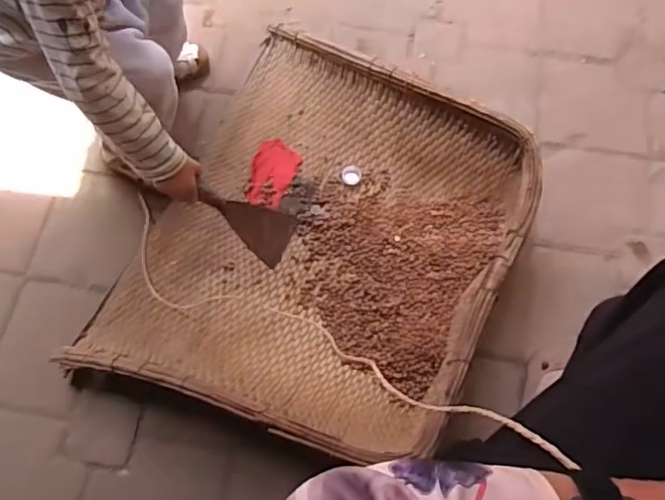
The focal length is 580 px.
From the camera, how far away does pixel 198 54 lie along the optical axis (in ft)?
3.59

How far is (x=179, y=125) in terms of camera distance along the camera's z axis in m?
1.03

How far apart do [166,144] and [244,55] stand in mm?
501

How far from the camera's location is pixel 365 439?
774 millimetres

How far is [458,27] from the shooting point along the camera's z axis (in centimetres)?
118.6

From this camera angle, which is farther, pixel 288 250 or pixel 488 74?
pixel 488 74

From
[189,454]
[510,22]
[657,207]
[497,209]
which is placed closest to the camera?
[189,454]

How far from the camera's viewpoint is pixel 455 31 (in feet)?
3.87

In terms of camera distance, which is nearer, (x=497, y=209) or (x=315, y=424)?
(x=315, y=424)

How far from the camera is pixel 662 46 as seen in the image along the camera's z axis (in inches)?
46.16

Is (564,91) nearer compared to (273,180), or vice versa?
(273,180)

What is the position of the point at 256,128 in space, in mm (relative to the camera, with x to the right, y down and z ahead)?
(-136, -217, 1037)

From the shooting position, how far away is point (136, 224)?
1.06m

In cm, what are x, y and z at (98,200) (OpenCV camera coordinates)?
(-41.6, -8.9, 102.9)

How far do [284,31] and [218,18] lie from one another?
0.650ft

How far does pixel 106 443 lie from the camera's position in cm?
88.5

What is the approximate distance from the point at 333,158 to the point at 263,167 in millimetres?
125

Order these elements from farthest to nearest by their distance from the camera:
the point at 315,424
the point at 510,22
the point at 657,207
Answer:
the point at 510,22, the point at 657,207, the point at 315,424

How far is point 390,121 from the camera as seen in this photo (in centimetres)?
100.7

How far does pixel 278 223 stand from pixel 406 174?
0.27m

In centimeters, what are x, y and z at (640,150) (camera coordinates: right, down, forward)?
(56.8, -18.3, 106.9)

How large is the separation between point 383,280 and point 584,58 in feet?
2.08

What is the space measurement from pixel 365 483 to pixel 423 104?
75.9 cm
